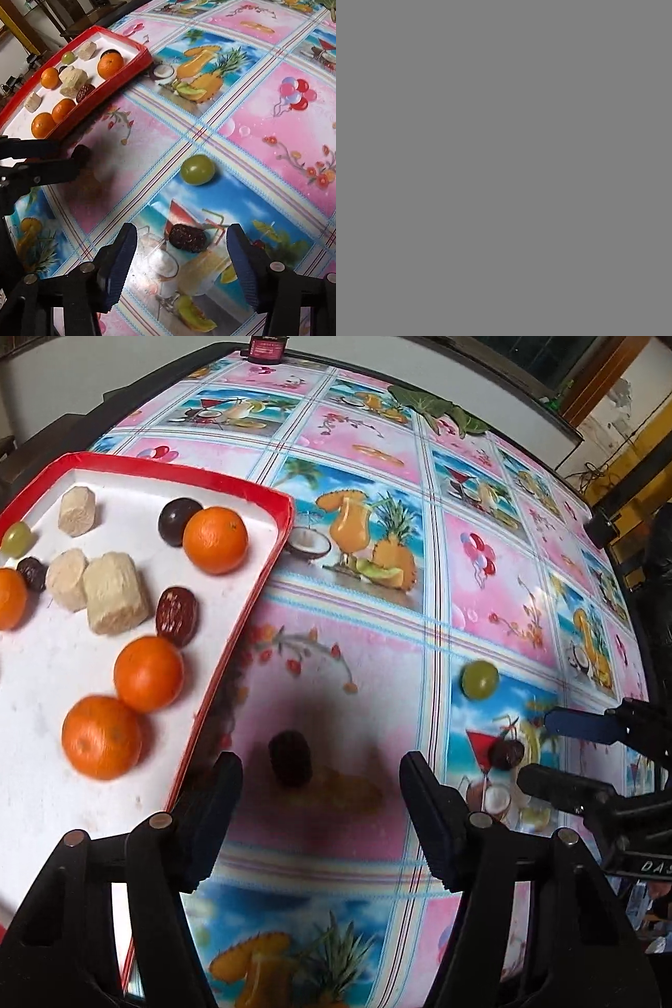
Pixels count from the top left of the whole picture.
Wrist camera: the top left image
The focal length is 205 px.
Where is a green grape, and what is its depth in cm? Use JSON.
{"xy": [197, 169], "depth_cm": 14.9}
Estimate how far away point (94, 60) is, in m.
0.27
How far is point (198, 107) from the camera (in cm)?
19.2
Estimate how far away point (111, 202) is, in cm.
17.8
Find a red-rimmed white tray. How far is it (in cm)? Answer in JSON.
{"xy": [128, 74], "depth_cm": 21.1}
